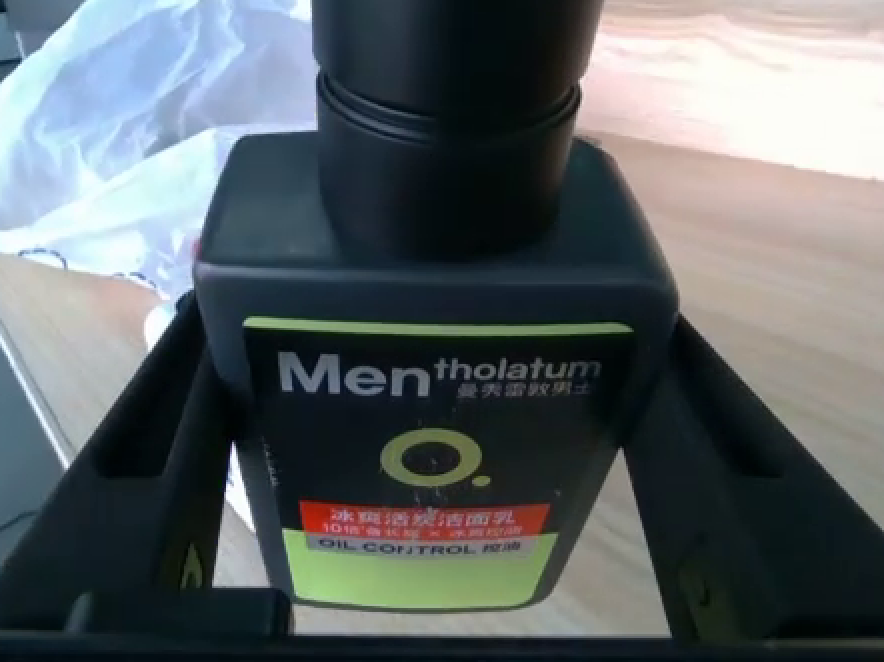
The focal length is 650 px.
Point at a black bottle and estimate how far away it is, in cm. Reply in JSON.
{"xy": [439, 289], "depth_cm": 8.3}
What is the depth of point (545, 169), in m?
0.08
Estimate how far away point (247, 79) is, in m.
0.55
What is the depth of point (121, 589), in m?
0.06
